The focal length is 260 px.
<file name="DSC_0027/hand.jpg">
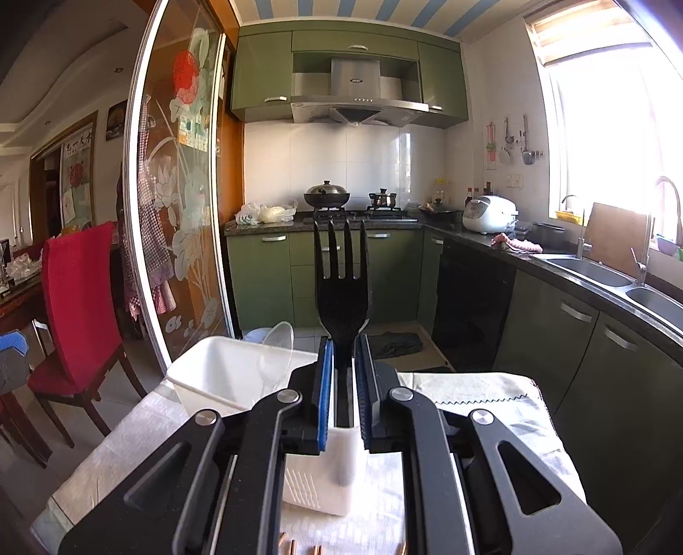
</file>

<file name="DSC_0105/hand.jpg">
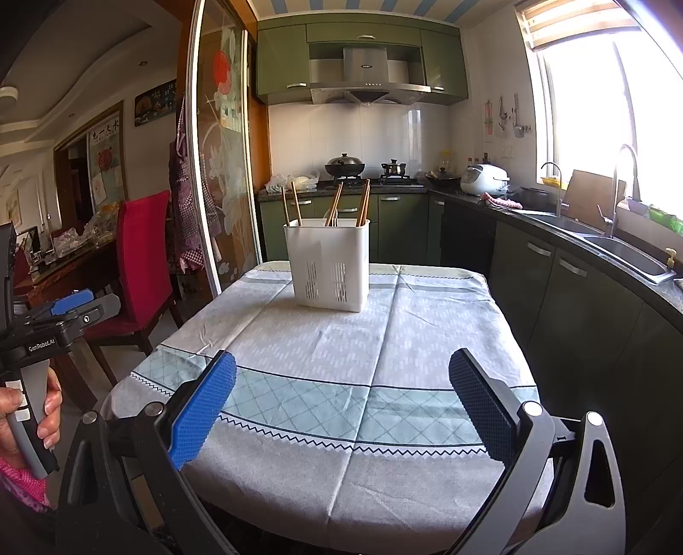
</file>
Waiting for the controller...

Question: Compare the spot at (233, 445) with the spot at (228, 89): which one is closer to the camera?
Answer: spot at (233, 445)

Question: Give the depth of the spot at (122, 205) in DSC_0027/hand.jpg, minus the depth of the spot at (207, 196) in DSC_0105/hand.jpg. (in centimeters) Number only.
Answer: -25.5

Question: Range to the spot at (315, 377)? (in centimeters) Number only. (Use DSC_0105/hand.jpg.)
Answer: 33.5

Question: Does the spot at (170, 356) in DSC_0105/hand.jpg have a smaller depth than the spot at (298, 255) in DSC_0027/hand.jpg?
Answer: yes

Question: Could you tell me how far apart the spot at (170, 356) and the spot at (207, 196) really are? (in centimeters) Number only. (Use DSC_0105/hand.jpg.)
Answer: 90.0

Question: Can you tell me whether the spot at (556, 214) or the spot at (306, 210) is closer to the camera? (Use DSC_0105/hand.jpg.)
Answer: spot at (556, 214)

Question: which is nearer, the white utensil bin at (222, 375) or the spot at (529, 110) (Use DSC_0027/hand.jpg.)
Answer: white utensil bin at (222, 375)

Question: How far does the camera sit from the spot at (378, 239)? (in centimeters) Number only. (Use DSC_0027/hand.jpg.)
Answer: 164.5

